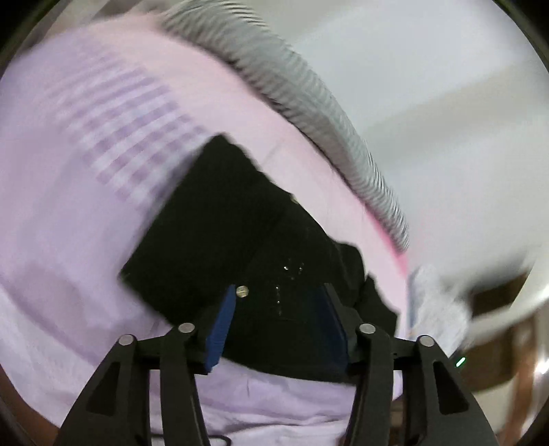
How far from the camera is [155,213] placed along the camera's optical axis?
0.448 feet

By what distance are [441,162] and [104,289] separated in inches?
33.77

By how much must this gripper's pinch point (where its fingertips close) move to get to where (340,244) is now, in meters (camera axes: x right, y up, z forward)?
(0.099, 0.018, 0.183)

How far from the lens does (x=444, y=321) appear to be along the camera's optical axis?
0.890 m

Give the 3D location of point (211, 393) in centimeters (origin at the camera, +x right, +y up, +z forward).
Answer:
(-4.5, -11.2, 11.2)

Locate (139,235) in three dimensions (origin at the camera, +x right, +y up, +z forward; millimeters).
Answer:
(-92, -2, 123)

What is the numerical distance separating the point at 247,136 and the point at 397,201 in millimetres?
521

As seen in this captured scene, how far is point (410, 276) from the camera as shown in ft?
2.365

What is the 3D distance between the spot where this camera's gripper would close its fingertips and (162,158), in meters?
0.138

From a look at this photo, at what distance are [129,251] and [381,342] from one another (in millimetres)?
146

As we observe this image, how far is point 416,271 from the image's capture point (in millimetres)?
969

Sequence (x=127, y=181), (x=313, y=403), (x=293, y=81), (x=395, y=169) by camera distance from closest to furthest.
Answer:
(x=127, y=181), (x=313, y=403), (x=293, y=81), (x=395, y=169)

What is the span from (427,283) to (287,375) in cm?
112.2

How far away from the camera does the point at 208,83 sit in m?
0.225

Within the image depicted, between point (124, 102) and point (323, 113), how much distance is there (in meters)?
0.356

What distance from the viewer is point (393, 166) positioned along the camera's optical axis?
2.003 feet

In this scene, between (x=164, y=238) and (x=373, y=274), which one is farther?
(x=373, y=274)

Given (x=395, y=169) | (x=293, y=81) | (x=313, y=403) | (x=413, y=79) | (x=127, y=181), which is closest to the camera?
(x=127, y=181)

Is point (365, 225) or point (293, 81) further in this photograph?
point (365, 225)

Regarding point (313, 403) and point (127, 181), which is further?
point (313, 403)

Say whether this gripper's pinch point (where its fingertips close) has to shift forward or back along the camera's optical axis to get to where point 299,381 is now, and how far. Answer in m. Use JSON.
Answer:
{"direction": "forward", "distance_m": 0.042}

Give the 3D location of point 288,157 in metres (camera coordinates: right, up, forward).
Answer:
(0.019, 0.113, 0.301)

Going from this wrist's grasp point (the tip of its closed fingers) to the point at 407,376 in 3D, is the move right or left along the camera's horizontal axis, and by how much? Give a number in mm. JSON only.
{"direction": "right", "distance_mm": 51}

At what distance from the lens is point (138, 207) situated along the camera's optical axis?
0.128 metres

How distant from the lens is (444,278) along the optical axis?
1.021 m

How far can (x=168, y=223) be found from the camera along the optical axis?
0.437 ft

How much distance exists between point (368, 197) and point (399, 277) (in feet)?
0.914
